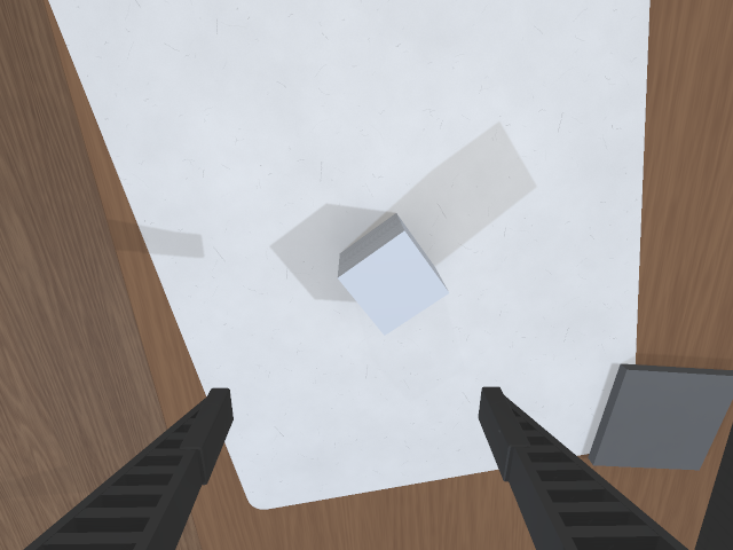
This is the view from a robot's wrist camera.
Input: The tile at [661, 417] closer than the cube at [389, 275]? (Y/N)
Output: N.
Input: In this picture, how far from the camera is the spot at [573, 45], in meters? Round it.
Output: 0.28 meters from the camera.
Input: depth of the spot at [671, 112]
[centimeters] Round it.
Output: Roughly 29 centimeters from the viewpoint.
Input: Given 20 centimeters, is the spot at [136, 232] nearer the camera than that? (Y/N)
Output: N.
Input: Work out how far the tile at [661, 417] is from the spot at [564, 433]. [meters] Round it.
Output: Roughly 0.08 meters.
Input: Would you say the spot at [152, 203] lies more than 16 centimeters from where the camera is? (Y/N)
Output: Y.
